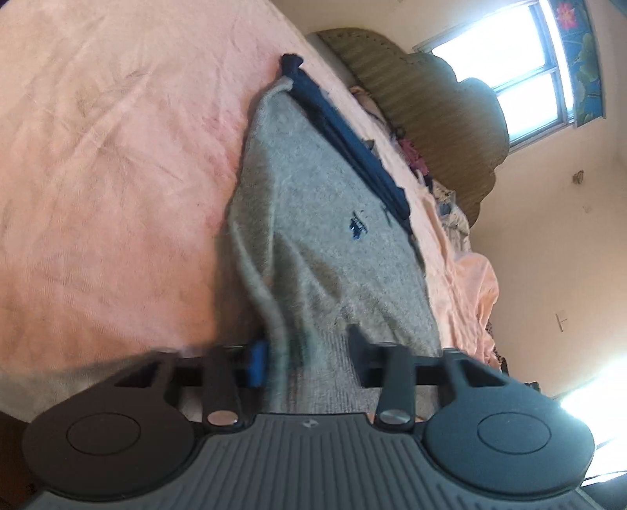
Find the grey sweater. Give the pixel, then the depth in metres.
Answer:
(313,219), 0.234 metres

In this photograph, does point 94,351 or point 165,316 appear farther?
point 165,316

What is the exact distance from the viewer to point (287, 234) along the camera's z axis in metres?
0.19

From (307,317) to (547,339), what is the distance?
7.987ft

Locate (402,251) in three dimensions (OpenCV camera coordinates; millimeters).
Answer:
(141, -16, 432)

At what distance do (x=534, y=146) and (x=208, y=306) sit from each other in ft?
8.09

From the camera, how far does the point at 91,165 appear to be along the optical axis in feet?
0.33

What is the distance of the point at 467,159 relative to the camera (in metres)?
1.75

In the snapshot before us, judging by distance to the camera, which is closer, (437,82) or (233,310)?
(233,310)

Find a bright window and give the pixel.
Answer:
(509, 70)

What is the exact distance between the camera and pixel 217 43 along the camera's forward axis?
0.771 feet

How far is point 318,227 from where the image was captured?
9.24 inches

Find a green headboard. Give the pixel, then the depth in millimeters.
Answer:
(423, 109), 1475 millimeters

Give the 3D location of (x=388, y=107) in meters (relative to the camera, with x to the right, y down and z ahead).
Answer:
(0.454, -0.886, 1.484)

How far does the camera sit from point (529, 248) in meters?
1.90

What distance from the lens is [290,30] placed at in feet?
1.83

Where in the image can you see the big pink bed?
(98, 157)

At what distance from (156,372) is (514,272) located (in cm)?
254.0

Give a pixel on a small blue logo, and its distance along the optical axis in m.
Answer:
(357, 227), 0.308 m

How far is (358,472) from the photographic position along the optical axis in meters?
0.04

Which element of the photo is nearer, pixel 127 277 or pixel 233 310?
pixel 127 277

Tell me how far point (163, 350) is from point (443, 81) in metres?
1.81
